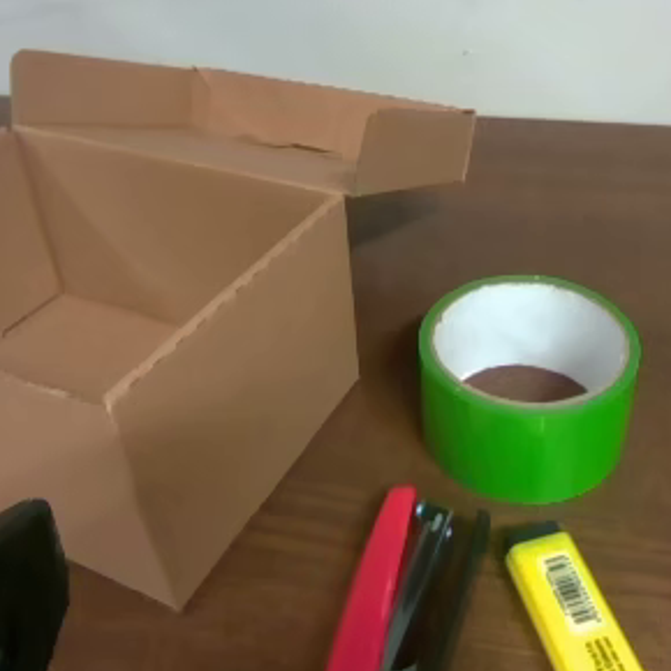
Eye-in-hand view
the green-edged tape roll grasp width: 0.080m
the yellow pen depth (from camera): 0.232m
